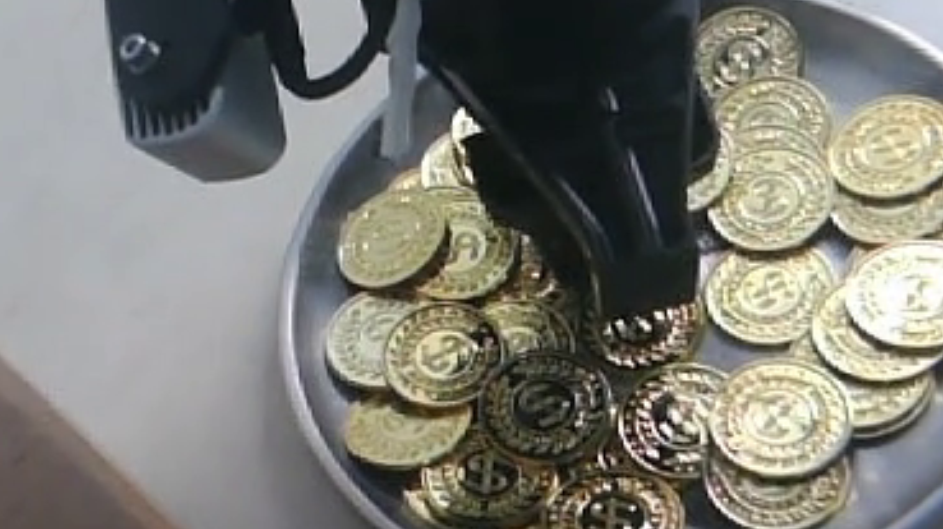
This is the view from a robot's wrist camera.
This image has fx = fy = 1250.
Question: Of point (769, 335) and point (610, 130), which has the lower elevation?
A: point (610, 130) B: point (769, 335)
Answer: B

